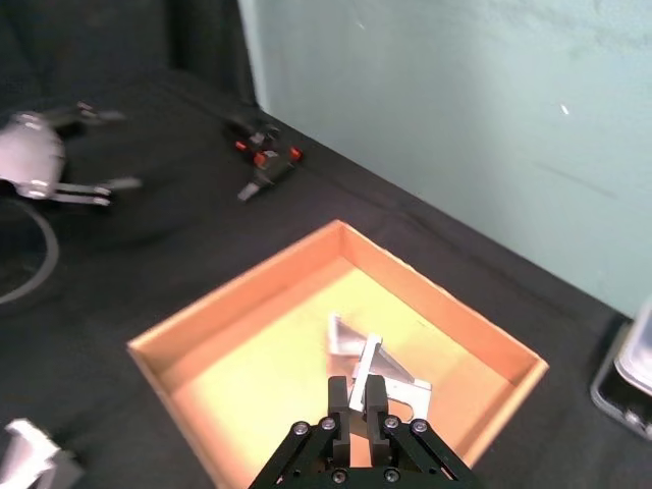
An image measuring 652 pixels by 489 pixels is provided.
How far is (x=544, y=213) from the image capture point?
64.2cm

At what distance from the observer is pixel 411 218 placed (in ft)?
1.420

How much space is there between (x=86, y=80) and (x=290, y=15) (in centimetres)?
44.6

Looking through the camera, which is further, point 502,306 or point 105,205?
point 502,306

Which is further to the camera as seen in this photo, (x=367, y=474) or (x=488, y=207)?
(x=488, y=207)

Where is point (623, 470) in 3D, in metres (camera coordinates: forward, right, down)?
(0.255, 0.191, 0.144)

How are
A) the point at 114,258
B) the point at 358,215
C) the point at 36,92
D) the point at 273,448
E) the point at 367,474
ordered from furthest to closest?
the point at 36,92 > the point at 358,215 > the point at 114,258 > the point at 273,448 > the point at 367,474

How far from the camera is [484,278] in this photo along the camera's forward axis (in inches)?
14.69

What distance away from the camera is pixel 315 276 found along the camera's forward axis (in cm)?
37.0

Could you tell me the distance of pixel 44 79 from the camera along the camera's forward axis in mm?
694

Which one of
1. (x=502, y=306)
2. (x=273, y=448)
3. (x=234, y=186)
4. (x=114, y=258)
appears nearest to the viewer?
(x=273, y=448)

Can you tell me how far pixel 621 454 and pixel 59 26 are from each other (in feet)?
3.005

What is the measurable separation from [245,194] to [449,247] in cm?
22.6

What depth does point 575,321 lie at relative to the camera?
338 millimetres

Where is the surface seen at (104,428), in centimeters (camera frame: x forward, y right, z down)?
(26.8, -14.9, 12.4)

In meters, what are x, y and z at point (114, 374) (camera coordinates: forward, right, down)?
(0.297, -0.157, 0.096)

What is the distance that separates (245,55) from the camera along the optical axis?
3.073 feet

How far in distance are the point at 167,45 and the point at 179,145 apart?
0.379 metres

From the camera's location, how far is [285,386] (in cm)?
29.1

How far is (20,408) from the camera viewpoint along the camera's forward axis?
0.277 metres

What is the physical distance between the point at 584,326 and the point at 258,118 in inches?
16.61

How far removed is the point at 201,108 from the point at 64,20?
0.301 meters

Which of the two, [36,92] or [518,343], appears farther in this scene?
[36,92]
